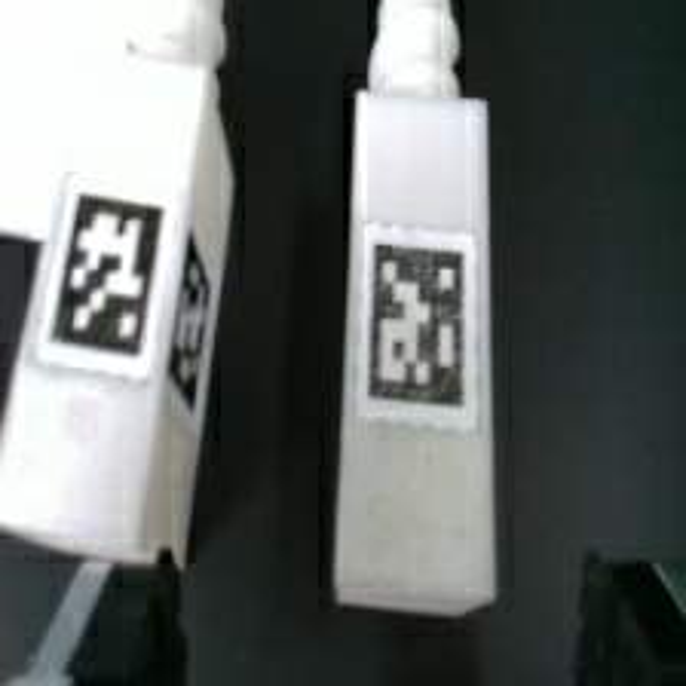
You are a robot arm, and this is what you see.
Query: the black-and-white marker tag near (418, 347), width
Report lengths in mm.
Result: 23 millimetres
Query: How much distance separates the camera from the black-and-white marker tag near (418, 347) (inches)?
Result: 3.9 inches
